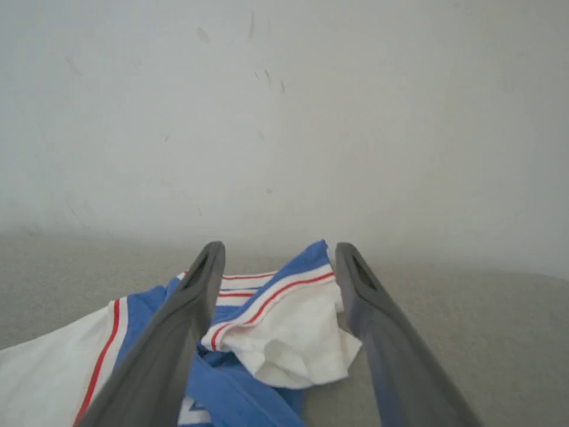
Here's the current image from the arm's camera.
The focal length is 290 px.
deeper of pixel x=26, y=214 and pixel x=415, y=185 = Pixel x=26, y=214.
deeper of pixel x=383, y=187 and pixel x=390, y=28 = Pixel x=383, y=187.
deeper of pixel x=359, y=40 and pixel x=291, y=395 = Pixel x=359, y=40.
measured distance pixel x=390, y=28 to pixel x=383, y=187 = 19 cm.
pixel x=102, y=128 z-depth = 46 cm.
Euclidean pixel x=102, y=128–pixel x=291, y=395 = 47 cm.
line length pixel x=415, y=185 to pixel x=26, y=214 = 74 cm.
